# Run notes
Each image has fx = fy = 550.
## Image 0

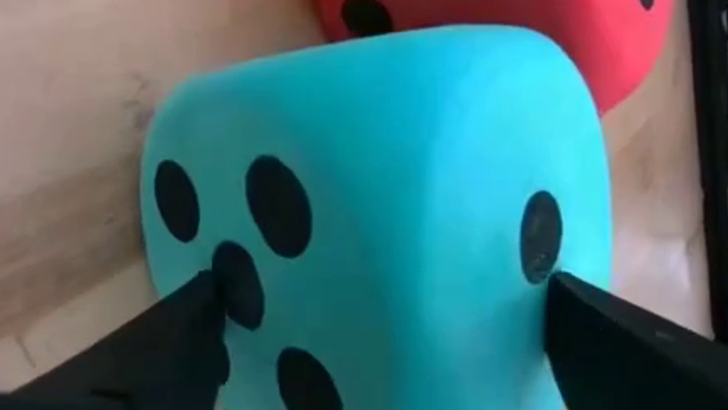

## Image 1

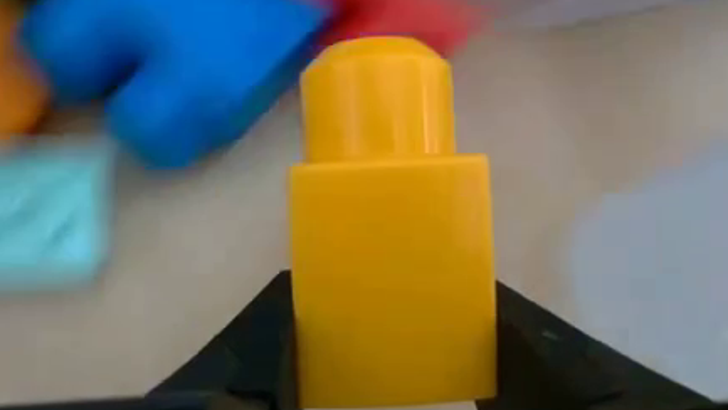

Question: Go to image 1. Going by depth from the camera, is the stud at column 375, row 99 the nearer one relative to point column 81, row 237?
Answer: Yes.

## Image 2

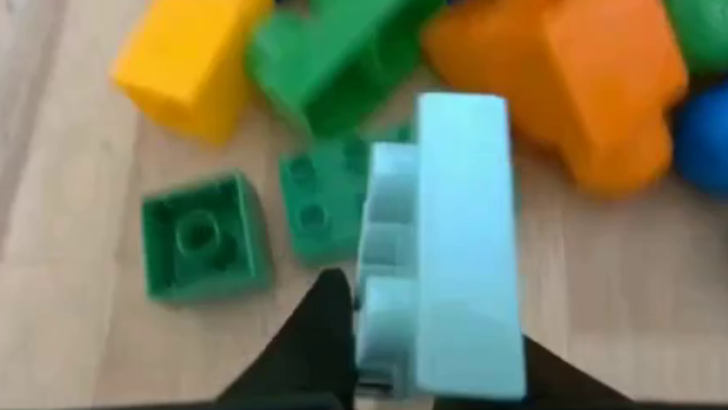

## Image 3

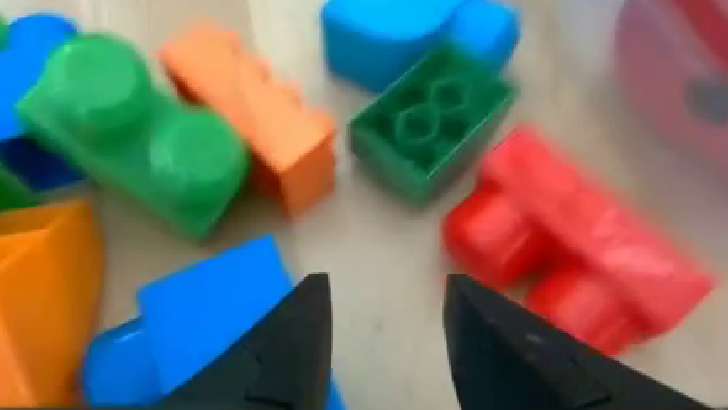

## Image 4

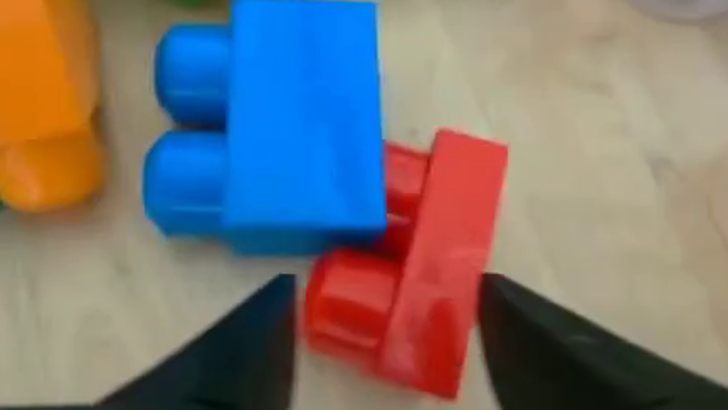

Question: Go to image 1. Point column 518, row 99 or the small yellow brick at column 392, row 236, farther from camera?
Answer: Point column 518, row 99.

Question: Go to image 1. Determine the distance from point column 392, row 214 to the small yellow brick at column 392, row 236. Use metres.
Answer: 0.003 meters.

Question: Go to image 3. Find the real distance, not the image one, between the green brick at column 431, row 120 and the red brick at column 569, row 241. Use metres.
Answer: 0.056 meters.

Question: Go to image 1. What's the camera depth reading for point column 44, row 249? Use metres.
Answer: 0.138 meters.

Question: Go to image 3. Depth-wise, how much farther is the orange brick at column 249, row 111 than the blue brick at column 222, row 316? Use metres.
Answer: 0.028 meters.

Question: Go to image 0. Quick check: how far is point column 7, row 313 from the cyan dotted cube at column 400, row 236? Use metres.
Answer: 0.074 meters.

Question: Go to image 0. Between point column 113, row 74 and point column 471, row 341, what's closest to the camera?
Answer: Point column 471, row 341.

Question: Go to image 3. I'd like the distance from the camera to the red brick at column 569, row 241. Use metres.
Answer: 0.145 meters.

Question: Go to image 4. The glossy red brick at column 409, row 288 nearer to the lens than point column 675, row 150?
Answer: Yes.

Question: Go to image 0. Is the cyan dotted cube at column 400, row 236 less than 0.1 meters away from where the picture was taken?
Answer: Yes.

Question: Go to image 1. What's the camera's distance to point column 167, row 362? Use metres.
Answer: 0.147 meters.

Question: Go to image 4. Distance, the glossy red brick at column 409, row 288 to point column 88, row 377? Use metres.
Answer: 0.086 meters.

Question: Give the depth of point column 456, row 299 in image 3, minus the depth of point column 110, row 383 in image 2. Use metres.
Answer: -0.071 meters.

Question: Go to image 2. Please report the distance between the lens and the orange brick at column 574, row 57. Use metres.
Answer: 0.130 meters.

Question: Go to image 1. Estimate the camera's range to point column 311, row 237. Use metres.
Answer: 0.082 meters.

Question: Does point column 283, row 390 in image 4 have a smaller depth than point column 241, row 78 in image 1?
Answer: Yes.

